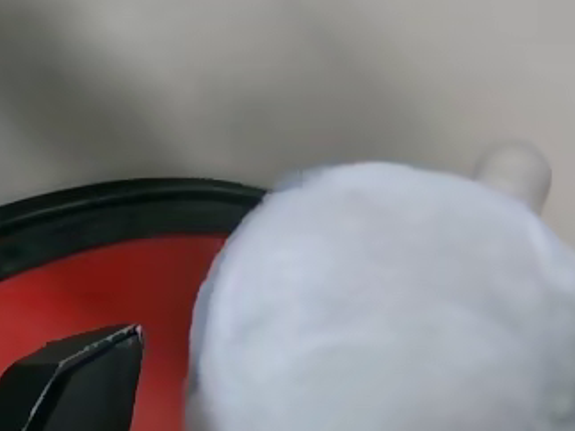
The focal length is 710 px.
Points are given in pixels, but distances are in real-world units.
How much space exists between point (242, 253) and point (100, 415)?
0.027 m

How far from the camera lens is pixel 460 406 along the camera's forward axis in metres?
0.086

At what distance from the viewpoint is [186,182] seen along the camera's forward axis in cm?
18.2

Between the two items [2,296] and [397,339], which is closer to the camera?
[397,339]

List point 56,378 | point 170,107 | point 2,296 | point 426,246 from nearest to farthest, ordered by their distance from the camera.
point 56,378
point 426,246
point 2,296
point 170,107

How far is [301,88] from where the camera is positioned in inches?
8.60

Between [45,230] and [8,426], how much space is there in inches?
4.28

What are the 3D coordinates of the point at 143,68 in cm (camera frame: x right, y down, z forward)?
(-4.4, -4.5, 21.9)

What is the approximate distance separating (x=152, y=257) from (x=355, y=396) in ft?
0.314

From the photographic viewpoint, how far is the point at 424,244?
3.81 inches

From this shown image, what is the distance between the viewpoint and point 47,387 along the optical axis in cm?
7.3

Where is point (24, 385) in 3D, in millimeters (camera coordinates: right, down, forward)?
(-28, 18, 73)

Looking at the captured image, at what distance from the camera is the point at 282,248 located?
93mm

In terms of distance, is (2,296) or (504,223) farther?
(2,296)

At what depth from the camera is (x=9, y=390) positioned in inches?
2.86

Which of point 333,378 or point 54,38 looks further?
point 54,38

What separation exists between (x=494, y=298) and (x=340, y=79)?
13.8 cm

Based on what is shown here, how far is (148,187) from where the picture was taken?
181mm

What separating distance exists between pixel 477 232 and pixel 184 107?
131 mm

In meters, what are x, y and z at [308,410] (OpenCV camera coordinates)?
(0.003, 0.024, 0.084)

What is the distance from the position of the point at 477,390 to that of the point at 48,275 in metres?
0.113

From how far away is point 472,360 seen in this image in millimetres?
89

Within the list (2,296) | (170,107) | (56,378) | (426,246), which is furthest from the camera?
(170,107)
